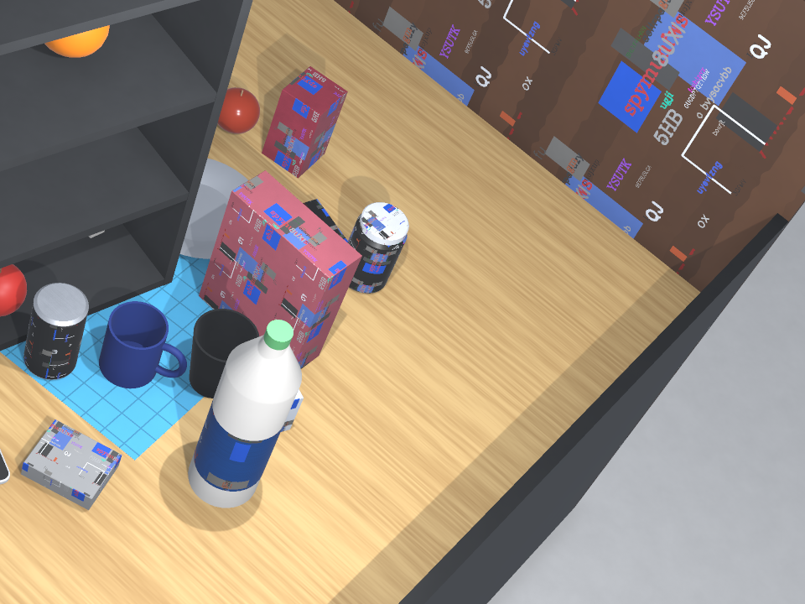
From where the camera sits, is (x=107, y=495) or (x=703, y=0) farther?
(x=703, y=0)

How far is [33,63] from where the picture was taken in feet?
5.539

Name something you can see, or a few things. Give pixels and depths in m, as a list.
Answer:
- jar [377,245]: 2.036 m
- bottle [246,418]: 1.689 m

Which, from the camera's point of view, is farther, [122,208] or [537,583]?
[537,583]

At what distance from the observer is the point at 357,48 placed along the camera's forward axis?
2438 mm

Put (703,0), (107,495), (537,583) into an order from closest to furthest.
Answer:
1. (107,495)
2. (703,0)
3. (537,583)

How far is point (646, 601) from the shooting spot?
271.9cm

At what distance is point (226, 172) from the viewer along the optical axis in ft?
7.097

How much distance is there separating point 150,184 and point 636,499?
1.353 m

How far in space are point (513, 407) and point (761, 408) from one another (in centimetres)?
118.9

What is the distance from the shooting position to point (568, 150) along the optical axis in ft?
7.691

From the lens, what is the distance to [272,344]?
1.630 m

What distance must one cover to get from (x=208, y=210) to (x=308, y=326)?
0.315 m

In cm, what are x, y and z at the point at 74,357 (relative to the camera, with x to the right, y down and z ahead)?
(-41.0, 7.0, 186.2)

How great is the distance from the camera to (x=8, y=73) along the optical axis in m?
1.668

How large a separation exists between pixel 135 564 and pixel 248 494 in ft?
0.541

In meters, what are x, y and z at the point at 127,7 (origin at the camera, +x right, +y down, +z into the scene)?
(-0.282, -0.301, 1.528)

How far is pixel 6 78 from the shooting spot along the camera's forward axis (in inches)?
65.44
